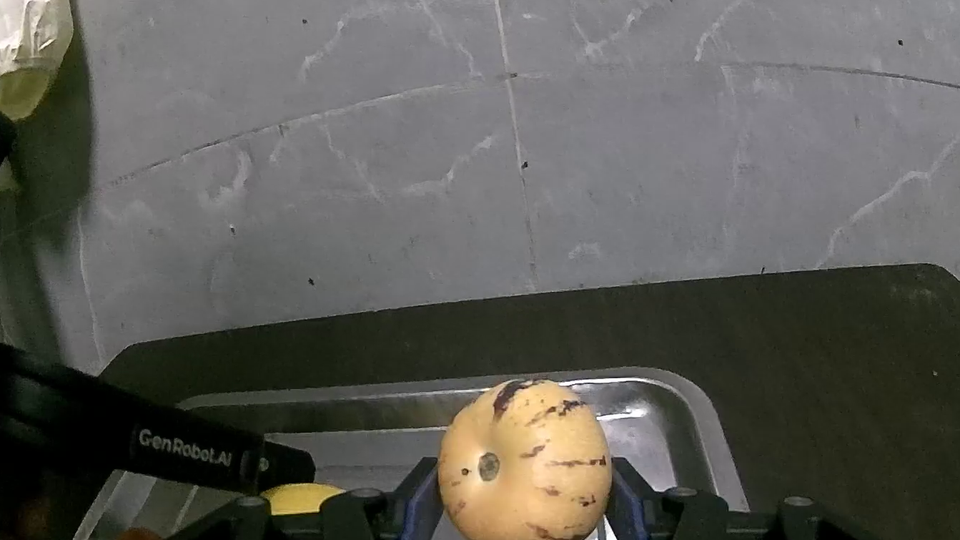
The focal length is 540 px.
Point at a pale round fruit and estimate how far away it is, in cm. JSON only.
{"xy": [523, 459], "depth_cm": 11.9}
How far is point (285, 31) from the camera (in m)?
0.242
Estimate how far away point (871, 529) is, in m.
0.195
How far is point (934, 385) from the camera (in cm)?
24.4
